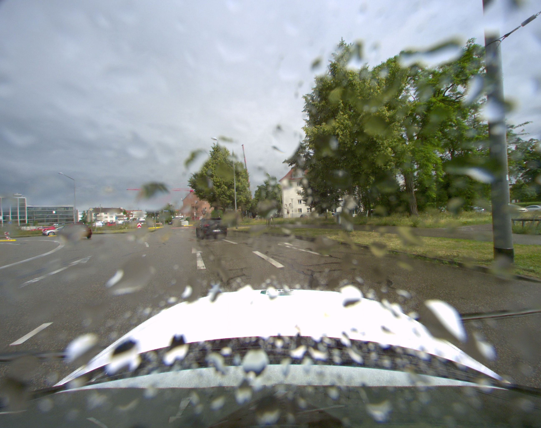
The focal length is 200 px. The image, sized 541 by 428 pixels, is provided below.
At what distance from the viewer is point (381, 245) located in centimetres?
822

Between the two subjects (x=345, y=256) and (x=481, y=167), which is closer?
(x=345, y=256)

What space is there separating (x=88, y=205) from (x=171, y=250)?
31.3 m

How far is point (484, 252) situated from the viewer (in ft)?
20.4

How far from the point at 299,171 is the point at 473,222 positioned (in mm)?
13356

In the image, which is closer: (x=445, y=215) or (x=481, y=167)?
(x=445, y=215)

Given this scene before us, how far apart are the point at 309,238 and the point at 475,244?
24.2ft

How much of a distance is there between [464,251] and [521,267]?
175 centimetres

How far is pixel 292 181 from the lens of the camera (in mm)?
62600

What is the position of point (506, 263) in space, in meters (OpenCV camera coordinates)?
(5.74, 1.23, 5.01)

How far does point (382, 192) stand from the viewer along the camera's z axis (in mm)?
26376

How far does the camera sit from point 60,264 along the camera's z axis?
7.56 metres

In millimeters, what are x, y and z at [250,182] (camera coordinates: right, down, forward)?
(-4759, -5965, 40705)

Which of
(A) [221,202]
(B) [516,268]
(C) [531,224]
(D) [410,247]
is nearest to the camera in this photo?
(B) [516,268]

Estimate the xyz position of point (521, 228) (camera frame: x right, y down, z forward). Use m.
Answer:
(12.78, 0.78, 10.45)

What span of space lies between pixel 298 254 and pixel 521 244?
806cm

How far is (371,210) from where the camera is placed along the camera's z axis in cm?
3278

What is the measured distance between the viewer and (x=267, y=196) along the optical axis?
20.8 m

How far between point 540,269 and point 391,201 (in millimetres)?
25948

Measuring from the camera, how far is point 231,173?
83.3ft

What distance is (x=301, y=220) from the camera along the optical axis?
1229 inches

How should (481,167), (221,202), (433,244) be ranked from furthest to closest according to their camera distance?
(221,202) → (481,167) → (433,244)

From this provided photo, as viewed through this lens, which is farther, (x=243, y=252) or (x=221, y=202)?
(x=221, y=202)
